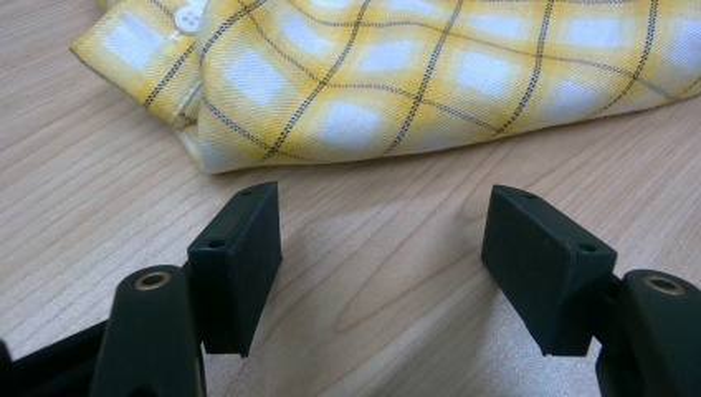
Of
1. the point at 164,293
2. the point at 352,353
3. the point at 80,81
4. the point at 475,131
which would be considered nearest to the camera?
the point at 164,293

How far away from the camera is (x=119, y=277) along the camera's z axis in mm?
103

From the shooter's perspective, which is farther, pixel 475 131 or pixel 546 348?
pixel 475 131

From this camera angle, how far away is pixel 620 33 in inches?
4.56

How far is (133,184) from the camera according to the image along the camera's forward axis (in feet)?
0.384

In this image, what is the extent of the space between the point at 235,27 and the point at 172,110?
0.106ft

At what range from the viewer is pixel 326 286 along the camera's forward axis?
10.3 centimetres

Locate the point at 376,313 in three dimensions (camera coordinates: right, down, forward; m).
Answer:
(0.007, 0.032, 0.099)

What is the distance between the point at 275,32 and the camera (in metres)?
0.108

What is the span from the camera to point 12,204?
0.113 metres

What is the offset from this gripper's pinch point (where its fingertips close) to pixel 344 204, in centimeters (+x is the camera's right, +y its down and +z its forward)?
(-1.1, -0.6, 0.2)

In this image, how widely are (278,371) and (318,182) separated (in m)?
0.057

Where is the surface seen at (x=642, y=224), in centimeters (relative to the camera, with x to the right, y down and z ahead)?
(9.2, 0.8, 11.3)

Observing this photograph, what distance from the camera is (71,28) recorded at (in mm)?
153

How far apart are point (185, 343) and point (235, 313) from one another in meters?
0.016

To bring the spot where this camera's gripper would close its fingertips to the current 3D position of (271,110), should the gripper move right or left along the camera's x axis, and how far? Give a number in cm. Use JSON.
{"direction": "left", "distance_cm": 3.2}

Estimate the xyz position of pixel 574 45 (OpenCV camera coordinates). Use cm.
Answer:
(7.2, -4.9, 11.5)

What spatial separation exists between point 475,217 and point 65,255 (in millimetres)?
125

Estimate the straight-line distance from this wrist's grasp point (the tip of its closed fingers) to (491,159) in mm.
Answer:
46

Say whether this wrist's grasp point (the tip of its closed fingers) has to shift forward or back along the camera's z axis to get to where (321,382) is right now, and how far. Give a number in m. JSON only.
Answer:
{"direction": "back", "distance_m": 0.022}

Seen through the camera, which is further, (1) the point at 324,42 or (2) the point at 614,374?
(1) the point at 324,42

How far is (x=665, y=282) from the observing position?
6.2 cm

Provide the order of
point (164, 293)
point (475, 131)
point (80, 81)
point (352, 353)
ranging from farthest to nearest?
point (80, 81) > point (475, 131) > point (352, 353) > point (164, 293)

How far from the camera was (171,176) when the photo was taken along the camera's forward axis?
4.68 inches

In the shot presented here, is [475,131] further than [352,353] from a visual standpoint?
Yes

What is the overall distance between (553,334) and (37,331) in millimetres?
127

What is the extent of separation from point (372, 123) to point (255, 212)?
0.157 ft
